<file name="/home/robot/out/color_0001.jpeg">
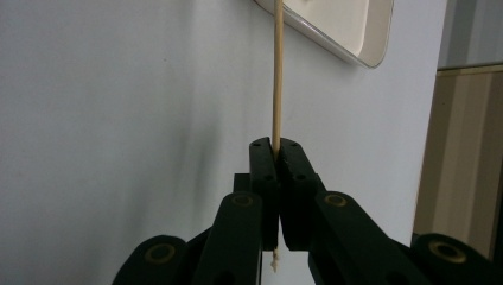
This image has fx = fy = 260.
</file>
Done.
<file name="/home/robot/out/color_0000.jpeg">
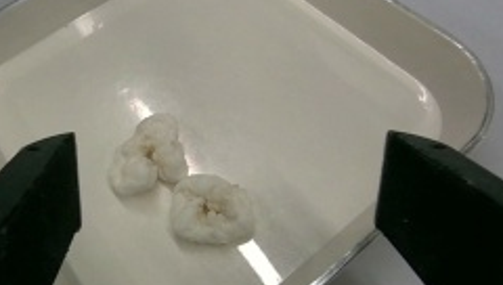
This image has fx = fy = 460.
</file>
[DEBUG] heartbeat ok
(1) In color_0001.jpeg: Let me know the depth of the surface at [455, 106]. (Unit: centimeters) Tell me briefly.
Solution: Close to 104.8 centimeters.
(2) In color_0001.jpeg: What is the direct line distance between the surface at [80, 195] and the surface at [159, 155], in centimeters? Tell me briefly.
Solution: Around 3.1 centimeters, point to point.
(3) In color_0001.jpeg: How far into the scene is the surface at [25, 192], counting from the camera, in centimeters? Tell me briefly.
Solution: Depth: 7.8 centimeters.
